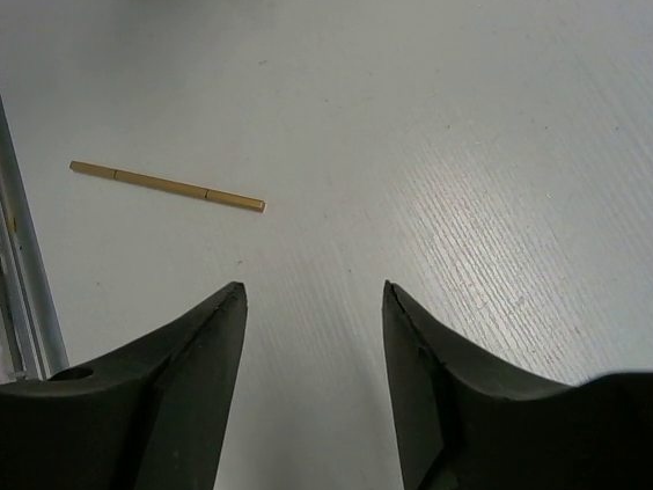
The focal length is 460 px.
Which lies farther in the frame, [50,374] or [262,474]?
[50,374]

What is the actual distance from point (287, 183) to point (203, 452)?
0.703 feet

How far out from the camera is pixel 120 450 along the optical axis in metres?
0.064

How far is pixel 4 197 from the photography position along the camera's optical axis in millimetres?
344

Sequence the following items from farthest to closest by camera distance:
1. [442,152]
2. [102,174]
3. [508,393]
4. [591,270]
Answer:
1. [102,174]
2. [442,152]
3. [591,270]
4. [508,393]

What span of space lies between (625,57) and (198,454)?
0.318m

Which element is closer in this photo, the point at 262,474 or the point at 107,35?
the point at 262,474

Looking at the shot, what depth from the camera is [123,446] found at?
0.211 ft

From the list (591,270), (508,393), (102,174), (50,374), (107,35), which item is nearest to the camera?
(508,393)

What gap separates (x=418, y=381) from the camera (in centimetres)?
9.0

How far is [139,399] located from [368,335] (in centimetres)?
20.8

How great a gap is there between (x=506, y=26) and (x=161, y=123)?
0.809 feet

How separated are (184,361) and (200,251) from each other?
0.717 ft

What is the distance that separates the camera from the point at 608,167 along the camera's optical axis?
0.261 meters

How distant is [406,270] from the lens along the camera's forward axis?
0.892ft

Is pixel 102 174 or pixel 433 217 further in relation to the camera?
pixel 102 174

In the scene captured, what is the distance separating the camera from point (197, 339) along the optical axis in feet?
0.320

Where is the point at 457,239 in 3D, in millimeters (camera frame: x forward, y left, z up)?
(270, -79, 3)

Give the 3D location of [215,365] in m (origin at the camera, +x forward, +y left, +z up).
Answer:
(0.113, 0.027, -0.030)

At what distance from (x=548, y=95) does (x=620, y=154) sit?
55mm

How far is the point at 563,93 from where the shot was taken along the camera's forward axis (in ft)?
0.905

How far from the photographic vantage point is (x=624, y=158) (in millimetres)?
261

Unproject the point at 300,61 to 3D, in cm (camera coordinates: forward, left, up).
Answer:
(31.7, 1.8, 12.8)
